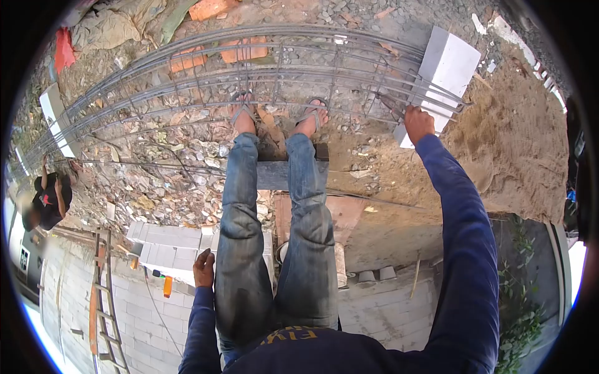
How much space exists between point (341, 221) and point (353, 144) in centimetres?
61.0

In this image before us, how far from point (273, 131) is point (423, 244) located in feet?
5.798

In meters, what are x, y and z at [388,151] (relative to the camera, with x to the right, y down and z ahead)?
(0.480, -0.247, 0.920)

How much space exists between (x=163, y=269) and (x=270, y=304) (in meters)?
1.192

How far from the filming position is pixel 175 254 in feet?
4.008

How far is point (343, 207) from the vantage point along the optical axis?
1202 millimetres

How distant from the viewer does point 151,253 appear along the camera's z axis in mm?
1135

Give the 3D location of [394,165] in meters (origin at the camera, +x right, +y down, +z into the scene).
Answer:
(0.552, -0.182, 0.984)

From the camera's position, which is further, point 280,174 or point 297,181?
point 280,174

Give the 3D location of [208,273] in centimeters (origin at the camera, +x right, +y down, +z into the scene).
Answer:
(-25.6, 21.9, 47.8)

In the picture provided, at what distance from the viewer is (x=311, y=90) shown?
0.663 m

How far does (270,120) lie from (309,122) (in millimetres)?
179

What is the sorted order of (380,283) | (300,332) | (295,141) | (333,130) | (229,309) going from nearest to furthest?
(300,332)
(229,309)
(295,141)
(333,130)
(380,283)

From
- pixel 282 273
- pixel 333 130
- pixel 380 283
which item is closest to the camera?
pixel 282 273

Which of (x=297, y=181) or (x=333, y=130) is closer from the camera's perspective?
(x=297, y=181)

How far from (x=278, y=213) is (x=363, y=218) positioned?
59.5 centimetres

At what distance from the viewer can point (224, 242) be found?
1.707ft

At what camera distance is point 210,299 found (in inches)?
17.24

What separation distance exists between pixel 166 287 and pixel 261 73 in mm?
1726

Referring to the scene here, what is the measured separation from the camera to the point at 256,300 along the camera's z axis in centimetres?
45.8

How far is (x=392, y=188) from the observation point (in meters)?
1.112

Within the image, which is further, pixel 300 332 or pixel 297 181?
pixel 297 181

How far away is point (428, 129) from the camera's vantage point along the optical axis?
390mm
